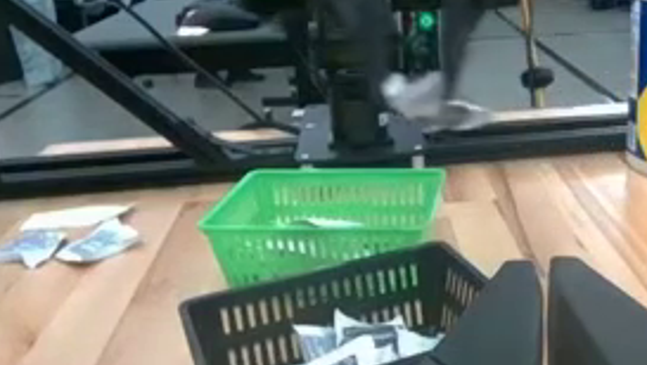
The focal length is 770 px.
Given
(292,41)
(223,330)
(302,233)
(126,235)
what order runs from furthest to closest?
(292,41), (126,235), (302,233), (223,330)

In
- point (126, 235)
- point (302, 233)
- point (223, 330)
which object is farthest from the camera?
point (126, 235)

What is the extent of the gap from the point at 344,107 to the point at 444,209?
161 mm

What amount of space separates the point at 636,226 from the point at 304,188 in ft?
0.87

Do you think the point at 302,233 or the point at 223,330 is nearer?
the point at 223,330

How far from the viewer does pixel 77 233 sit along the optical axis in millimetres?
689

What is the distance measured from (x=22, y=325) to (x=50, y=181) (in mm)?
270

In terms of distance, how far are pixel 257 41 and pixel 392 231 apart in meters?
0.65

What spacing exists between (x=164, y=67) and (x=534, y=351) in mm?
987

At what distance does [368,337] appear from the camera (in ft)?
1.31

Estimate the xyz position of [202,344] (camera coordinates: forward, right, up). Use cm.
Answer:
(40.8, -5.8, -8.1)

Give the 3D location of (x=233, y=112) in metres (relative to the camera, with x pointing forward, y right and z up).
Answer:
(1.052, -0.112, 0.093)

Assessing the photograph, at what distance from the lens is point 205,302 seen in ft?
1.41

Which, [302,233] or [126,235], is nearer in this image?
[302,233]

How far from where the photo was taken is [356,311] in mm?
456

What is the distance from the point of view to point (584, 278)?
0.296ft

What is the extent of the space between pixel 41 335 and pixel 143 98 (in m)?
0.31

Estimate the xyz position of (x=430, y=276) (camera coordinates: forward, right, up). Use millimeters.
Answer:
(462, 65, -56)

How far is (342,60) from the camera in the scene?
738 millimetres

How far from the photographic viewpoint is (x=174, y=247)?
64.3cm

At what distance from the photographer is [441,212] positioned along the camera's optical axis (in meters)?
0.65

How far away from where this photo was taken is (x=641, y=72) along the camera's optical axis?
25.71 inches
